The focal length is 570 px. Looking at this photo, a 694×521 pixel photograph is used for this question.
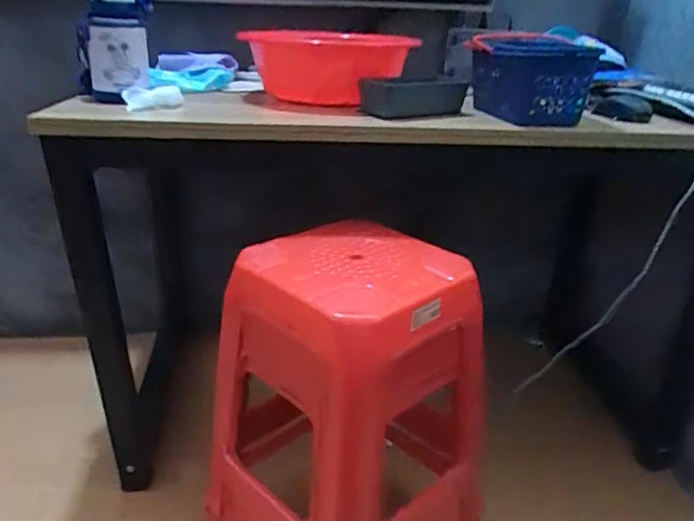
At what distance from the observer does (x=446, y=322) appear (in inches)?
30.52

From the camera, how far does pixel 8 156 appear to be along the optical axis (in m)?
1.403

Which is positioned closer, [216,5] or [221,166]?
[221,166]

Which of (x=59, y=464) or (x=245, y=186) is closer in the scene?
(x=245, y=186)

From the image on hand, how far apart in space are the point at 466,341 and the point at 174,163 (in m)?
0.533

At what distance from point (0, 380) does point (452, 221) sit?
1.206 meters

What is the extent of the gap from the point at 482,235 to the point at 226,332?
59.7 cm

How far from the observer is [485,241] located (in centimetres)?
120.2

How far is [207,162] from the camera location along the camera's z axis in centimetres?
91.7

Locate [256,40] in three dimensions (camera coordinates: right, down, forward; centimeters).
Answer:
(-16.0, -39.0, 100.2)

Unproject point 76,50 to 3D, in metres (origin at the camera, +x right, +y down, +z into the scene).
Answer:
(-0.507, -0.394, 1.059)

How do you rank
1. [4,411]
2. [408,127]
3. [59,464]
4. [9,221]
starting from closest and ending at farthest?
[408,127], [59,464], [4,411], [9,221]

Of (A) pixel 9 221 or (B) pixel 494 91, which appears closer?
(B) pixel 494 91

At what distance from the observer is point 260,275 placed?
2.559 ft

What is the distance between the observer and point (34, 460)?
4.007ft

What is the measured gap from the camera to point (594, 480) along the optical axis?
131.4cm

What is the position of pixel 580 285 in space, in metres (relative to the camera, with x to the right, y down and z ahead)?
(0.526, 0.056, 1.275)

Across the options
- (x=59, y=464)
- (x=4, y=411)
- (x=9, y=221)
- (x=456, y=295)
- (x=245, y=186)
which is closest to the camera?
(x=456, y=295)

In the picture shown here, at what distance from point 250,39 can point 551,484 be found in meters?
1.190

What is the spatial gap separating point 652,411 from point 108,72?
130.2 centimetres

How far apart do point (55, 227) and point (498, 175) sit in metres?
1.137

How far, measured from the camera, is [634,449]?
4.195ft

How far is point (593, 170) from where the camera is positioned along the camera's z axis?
1020 mm
